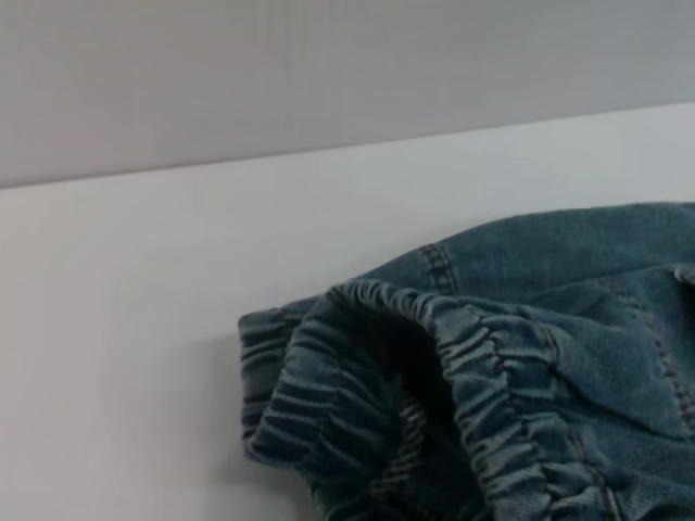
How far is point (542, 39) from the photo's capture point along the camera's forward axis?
36.8 centimetres

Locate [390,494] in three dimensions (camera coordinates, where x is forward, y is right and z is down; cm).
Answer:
(26.1, 2.0, 9.1)

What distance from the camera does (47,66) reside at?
1.050 ft

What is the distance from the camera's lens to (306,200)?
0.37m

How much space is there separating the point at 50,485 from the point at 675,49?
0.40m

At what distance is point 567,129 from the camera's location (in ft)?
1.35

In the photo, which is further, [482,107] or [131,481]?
[482,107]

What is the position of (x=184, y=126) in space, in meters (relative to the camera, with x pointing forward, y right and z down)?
(0.364, -0.086, -0.075)

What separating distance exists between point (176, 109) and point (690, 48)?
0.986 feet

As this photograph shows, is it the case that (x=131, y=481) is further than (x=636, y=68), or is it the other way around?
(x=636, y=68)

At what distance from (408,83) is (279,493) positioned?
0.748ft

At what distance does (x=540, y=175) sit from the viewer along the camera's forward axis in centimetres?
38.7

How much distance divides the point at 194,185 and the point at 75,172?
0.07 metres

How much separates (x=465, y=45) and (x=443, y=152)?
2.53 inches

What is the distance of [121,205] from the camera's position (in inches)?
14.44

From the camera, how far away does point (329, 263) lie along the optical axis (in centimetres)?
34.6

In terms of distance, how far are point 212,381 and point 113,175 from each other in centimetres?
14.7

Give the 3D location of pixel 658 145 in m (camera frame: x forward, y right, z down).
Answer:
(0.402, 0.191, -0.071)

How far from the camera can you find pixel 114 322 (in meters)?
0.32

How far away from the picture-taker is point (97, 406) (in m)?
0.30
